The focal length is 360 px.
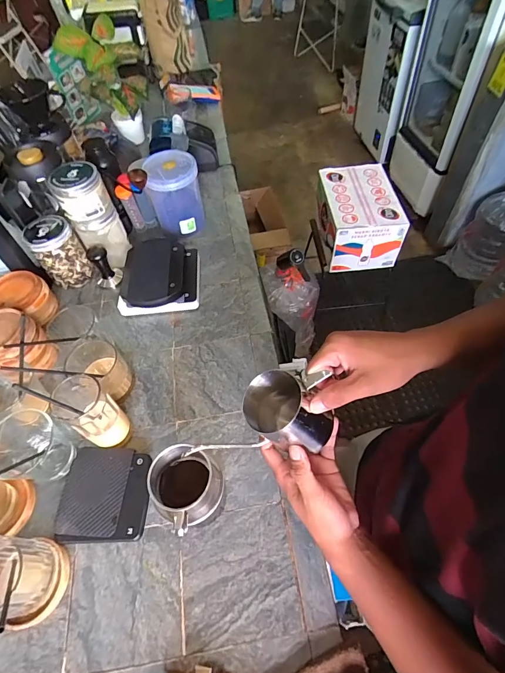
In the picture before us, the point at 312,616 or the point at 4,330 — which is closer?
the point at 312,616

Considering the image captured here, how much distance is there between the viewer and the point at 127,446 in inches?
22.76

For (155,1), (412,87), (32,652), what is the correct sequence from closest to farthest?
1. (32,652)
2. (155,1)
3. (412,87)

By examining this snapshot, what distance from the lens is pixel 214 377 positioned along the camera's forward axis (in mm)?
643

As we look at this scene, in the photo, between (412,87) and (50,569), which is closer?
(50,569)

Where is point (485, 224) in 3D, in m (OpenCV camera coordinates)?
(1.176, -0.565, 1.798)

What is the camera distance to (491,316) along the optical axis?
0.383 meters

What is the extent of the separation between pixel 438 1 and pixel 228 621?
284.9 centimetres

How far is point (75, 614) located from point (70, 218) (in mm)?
656

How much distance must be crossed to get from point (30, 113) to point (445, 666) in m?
1.044

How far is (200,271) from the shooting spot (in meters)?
0.810

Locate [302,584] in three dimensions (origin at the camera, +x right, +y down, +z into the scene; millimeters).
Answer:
(65, 327, 470)

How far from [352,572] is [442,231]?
2292 millimetres

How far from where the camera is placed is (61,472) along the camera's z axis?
549mm

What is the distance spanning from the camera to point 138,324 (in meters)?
0.722

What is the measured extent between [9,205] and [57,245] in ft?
0.385

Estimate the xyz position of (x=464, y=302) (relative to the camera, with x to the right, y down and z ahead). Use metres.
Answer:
(1.153, -0.184, 1.939)

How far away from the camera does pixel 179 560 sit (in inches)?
19.18

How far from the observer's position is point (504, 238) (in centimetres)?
179.4

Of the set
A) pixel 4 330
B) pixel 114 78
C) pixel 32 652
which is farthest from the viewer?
pixel 114 78

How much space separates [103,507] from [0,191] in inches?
24.00

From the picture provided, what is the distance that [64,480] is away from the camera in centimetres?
56.1

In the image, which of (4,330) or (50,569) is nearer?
(50,569)
